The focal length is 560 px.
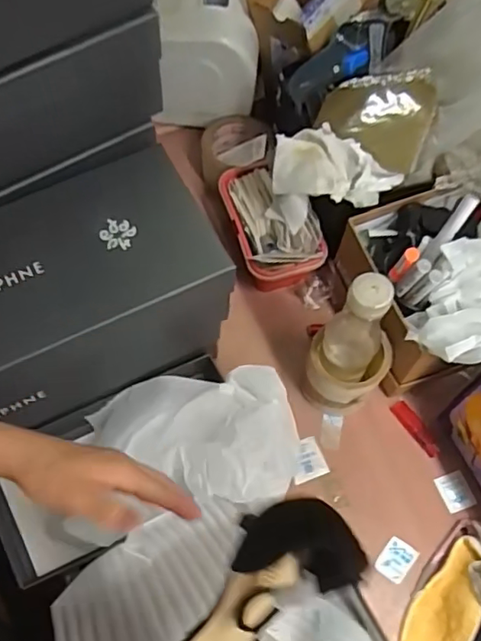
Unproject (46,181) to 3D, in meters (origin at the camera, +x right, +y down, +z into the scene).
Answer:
(-0.189, -0.119, 0.591)

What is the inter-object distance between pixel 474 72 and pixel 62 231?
18.14 inches

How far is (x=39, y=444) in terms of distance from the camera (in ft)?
1.289

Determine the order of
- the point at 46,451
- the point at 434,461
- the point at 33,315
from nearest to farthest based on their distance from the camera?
1. the point at 46,451
2. the point at 33,315
3. the point at 434,461

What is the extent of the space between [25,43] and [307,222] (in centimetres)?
35.4

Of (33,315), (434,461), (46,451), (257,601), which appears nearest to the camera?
(257,601)

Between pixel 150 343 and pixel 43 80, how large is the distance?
0.231 meters

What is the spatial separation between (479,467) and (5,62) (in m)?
0.591

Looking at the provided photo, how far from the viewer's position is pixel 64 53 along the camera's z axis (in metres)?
0.528

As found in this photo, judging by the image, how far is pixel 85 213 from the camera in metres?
0.575

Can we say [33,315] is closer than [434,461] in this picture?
Yes

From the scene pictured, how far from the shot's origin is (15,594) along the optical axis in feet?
3.507

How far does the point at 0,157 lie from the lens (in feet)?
1.809

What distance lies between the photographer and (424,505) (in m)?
0.640

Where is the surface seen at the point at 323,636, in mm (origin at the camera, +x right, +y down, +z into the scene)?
(83, 313, 493)

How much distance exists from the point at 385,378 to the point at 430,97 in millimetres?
314

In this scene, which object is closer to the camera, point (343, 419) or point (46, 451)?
point (46, 451)

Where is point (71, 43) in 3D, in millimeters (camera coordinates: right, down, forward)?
(-138, -206, 526)

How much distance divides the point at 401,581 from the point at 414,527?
6.9 centimetres

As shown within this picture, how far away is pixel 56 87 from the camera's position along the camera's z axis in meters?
0.543

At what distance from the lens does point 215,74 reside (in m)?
0.825

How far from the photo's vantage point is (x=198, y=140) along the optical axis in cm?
90.4
